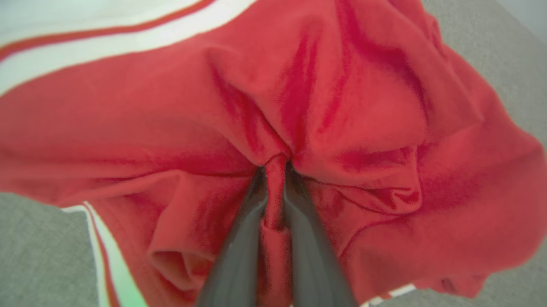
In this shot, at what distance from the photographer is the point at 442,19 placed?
0.13m

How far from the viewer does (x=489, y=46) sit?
0.452ft
